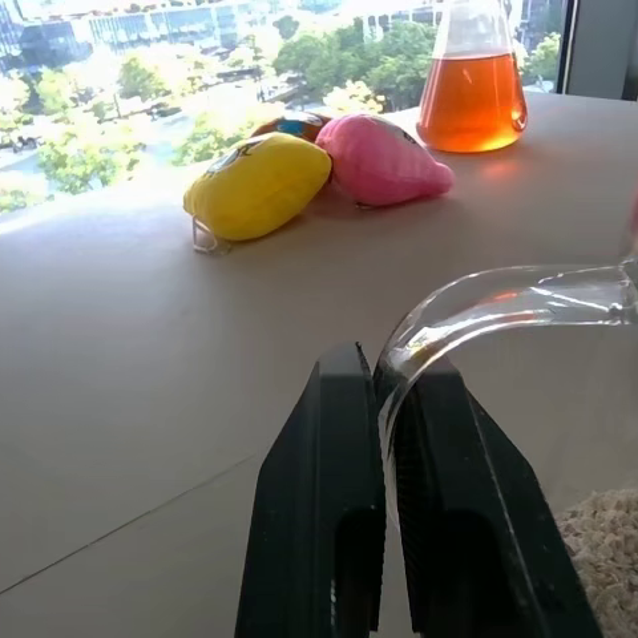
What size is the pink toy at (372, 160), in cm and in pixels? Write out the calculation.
Real size ≈ 8.4 cm
Opposite edges: (328, 123), (417, 197)
Size in the image = √((417 - 328)² + (197 - 123)²) = 116 px
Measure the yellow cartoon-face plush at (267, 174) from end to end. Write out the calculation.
Real size ≈ 8.6 cm
Opposite edges: (211, 232), (303, 139)
Size in the image = √((303 - 211)² + (232 - 139)²) = 131 px
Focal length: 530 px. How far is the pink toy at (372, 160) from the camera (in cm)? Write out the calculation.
Depth = focal length × real size / size in the image = 530 × 8.4 / 116 = 38.4 cm
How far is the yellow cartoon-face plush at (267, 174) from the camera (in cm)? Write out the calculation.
Depth = focal length × real size / size in the image = 530 × 8.6 / 131 = 34.8 cm
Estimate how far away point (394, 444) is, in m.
0.081
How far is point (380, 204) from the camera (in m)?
0.375
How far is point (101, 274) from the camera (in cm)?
33.2
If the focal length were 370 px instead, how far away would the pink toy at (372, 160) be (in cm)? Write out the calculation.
Depth = focal length × real size / size in the image = 370 × 8.4 / 116 = 26.8 cm
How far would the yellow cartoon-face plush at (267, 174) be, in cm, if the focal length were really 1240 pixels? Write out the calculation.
Depth = focal length × real size / size in the image = 1240 × 8.6 / 131 = 81.4 cm
